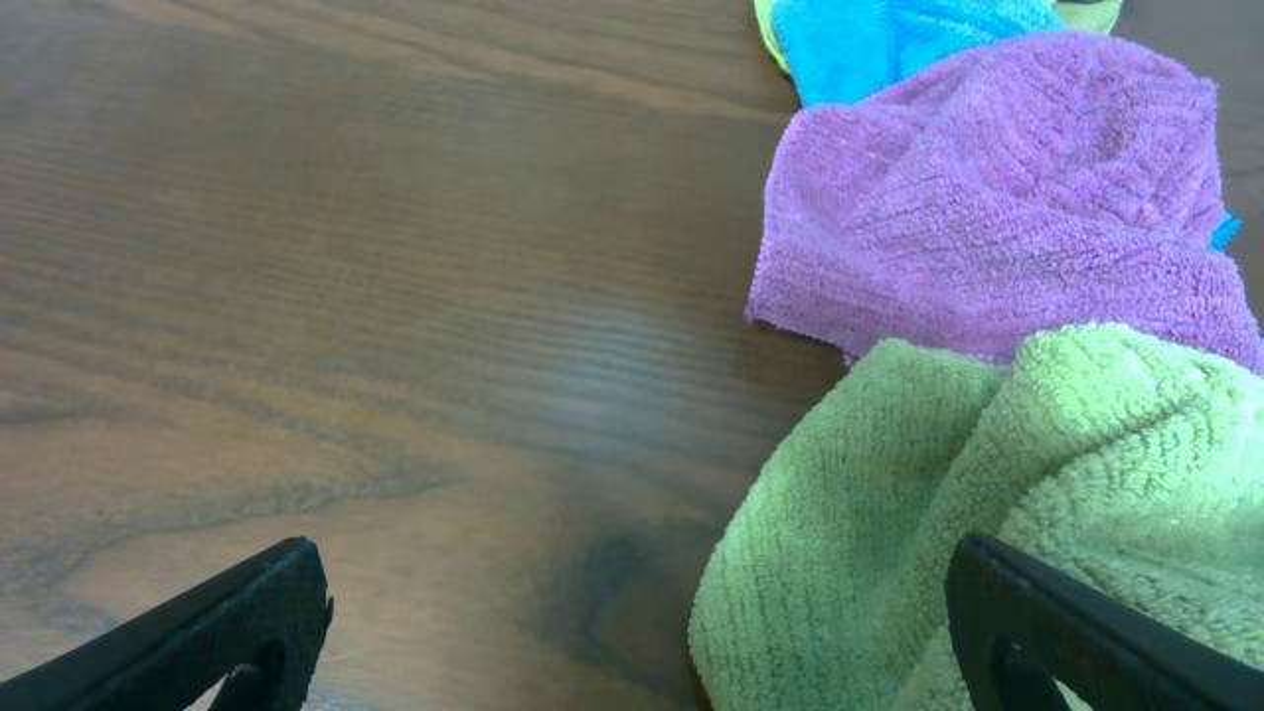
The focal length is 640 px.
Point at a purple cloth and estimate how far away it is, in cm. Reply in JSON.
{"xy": [994, 206], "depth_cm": 18.6}
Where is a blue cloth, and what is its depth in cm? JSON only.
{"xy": [858, 42], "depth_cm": 26.8}
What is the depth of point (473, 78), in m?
0.28
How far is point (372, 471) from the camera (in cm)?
18.8
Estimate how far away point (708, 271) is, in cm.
23.8
